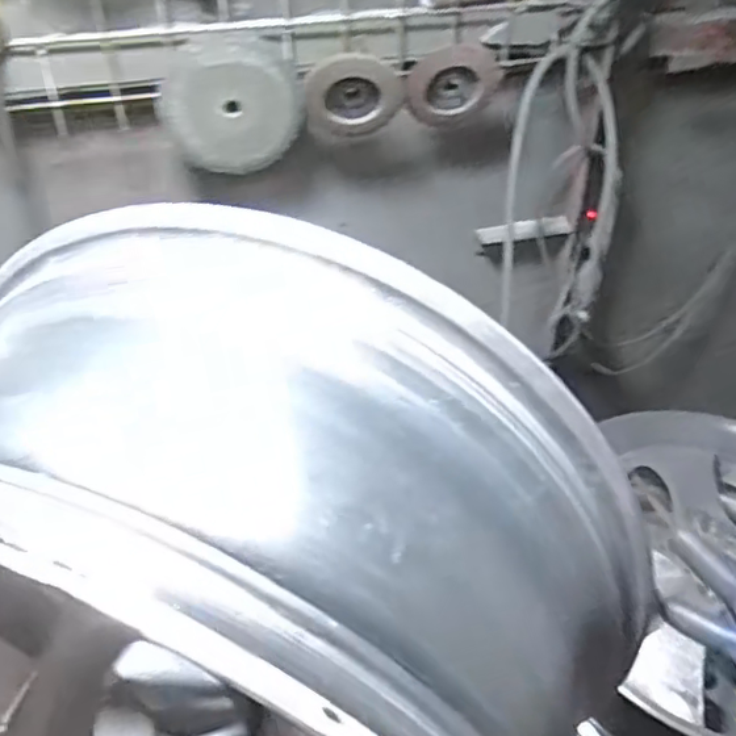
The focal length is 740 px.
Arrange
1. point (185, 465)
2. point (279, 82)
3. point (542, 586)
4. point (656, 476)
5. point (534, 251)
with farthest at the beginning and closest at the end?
1. point (656, 476)
2. point (534, 251)
3. point (279, 82)
4. point (542, 586)
5. point (185, 465)

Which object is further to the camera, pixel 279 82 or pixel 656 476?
pixel 656 476

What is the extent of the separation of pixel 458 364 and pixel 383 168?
483 millimetres

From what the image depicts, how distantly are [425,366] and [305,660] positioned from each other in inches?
6.77

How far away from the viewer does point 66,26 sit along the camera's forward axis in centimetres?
60.2

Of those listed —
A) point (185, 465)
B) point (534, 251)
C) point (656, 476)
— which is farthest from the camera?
point (656, 476)

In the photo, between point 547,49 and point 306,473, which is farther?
point 547,49

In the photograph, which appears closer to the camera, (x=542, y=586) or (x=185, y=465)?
(x=185, y=465)

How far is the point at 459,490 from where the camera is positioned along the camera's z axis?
34.6 cm

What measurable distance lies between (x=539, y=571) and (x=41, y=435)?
24.5cm

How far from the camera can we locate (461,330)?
384mm

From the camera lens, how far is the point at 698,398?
1.137 metres

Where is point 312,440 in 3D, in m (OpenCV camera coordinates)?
(-0.025, 0.033, 0.330)

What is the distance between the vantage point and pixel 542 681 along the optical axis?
0.348 metres

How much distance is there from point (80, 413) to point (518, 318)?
0.682 m

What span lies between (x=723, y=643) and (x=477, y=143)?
0.557m

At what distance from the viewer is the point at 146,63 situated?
0.633 meters

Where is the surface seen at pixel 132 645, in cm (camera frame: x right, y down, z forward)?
(-6.6, 7.8, 20.6)

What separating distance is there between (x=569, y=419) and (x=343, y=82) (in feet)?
1.363

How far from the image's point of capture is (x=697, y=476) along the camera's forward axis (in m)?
0.967

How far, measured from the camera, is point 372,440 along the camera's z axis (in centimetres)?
34.2

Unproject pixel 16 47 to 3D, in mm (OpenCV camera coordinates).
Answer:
(-287, -262, 601)

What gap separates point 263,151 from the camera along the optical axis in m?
0.694
